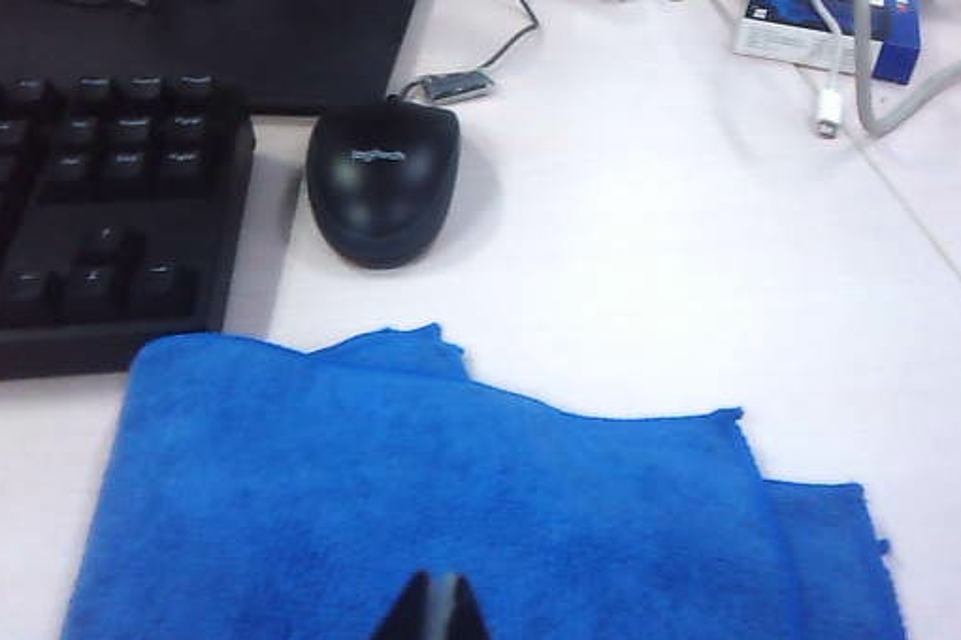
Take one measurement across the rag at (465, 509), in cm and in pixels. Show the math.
Actual span ~ 20.3 cm
Endpoints: (97, 509), (867, 509)
Apparent span = 867 - 97 = 770 px
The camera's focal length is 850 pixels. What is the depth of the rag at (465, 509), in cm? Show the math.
Depth = focal length * actual span / apparent span = 850 * 20.3 / 770 = 22.4 cm
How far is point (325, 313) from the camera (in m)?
0.307
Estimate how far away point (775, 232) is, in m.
0.358
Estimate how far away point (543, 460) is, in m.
0.231
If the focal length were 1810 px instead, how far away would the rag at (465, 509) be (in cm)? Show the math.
Depth = focal length * actual span / apparent span = 1810 * 20.3 / 770 = 47.7 cm
